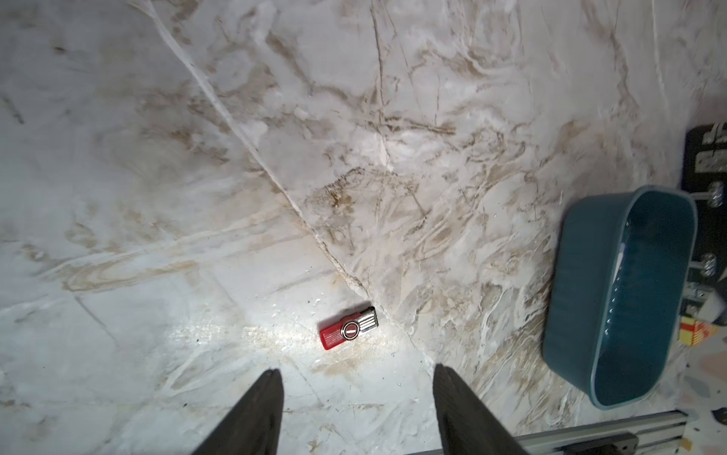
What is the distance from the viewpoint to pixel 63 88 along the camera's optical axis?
0.508 ft

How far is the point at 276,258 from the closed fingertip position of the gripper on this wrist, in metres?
0.138

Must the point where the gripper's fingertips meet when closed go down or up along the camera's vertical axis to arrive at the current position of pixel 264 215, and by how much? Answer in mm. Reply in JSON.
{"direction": "up", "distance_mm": 66}

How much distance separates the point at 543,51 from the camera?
284 mm

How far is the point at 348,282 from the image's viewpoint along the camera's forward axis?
9.24 inches

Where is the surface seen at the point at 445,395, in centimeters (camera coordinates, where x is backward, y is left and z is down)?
(-8.1, -2.7, 4.8)

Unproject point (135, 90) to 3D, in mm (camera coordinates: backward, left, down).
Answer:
(-167, 146, -89)

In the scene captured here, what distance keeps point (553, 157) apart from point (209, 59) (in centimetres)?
36.6

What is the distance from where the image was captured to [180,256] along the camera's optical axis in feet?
0.611

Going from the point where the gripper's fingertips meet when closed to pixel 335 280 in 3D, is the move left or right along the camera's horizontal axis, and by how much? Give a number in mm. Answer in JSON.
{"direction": "left", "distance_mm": 22}

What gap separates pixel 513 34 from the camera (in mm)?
266

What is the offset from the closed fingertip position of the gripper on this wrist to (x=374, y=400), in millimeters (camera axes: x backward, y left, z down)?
(-165, -15, 106)

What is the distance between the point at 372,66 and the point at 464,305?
0.244 m

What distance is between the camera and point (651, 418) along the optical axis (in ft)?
1.573

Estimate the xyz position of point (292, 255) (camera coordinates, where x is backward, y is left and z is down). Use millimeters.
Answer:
(-215, 57, 16)

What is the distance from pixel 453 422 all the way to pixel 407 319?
0.189 metres

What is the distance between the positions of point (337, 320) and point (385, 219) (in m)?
0.098

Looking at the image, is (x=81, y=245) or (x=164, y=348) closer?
(x=81, y=245)

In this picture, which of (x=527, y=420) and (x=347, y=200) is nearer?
(x=347, y=200)

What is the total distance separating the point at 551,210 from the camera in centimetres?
31.9

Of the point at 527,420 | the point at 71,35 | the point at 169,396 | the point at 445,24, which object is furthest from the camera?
the point at 527,420

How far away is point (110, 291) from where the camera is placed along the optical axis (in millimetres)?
175

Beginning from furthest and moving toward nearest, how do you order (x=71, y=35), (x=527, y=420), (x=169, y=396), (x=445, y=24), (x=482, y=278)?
(x=527, y=420) → (x=482, y=278) → (x=445, y=24) → (x=169, y=396) → (x=71, y=35)

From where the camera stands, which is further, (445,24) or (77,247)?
(445,24)

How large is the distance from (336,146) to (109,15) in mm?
158

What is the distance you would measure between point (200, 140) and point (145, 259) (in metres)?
0.087

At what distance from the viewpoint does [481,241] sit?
28.5cm
